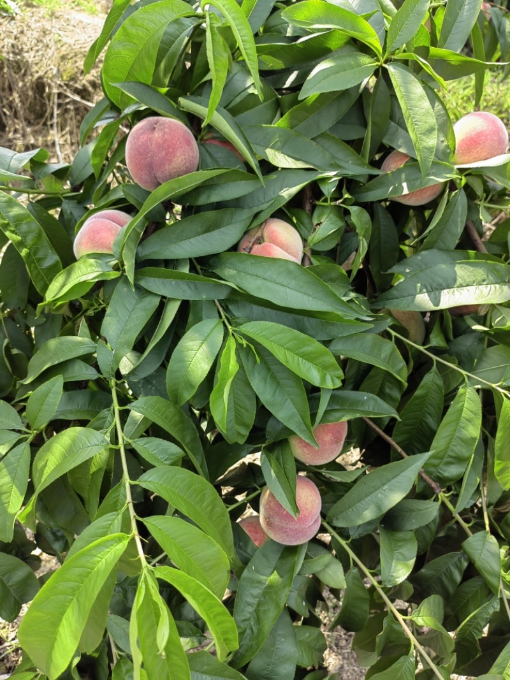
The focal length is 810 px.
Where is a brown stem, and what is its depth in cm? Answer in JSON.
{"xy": [403, 454], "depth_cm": 78.0}
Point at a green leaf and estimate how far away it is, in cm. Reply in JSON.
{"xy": [280, 282], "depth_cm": 68.9}
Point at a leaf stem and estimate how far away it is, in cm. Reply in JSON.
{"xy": [126, 475], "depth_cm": 65.5}
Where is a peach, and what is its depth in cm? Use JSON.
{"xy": [160, 151], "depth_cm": 71.7}
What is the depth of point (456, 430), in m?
0.747
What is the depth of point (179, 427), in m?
0.691
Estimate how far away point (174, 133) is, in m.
0.719
